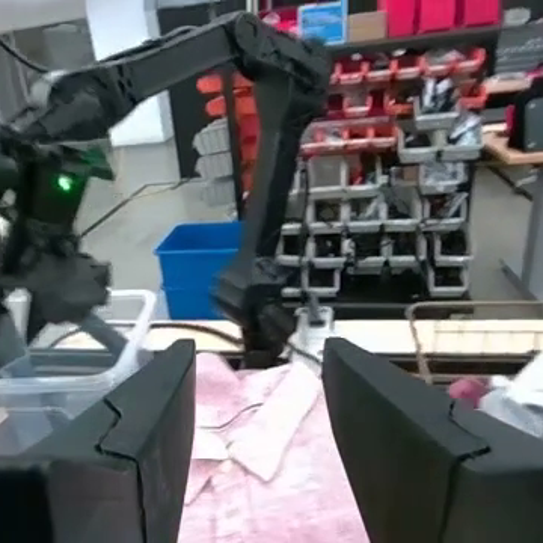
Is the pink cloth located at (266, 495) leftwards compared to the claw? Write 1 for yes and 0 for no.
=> 0
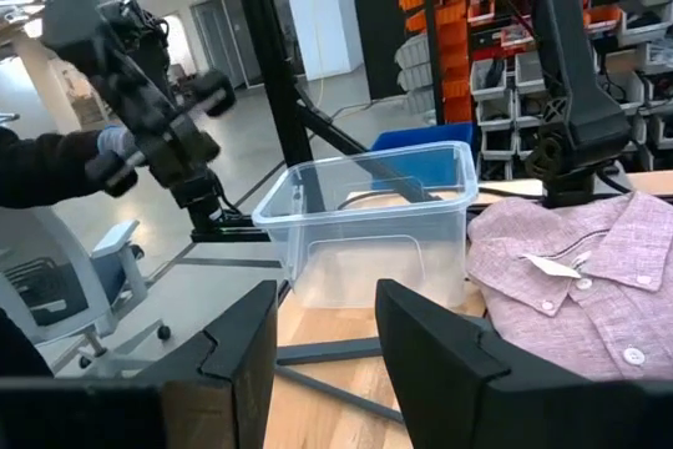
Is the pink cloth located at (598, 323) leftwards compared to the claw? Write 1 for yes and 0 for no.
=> 0
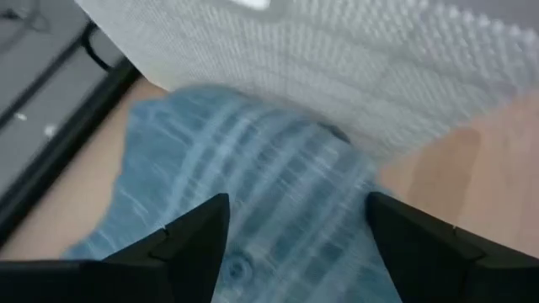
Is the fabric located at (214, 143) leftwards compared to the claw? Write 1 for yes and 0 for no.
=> 1
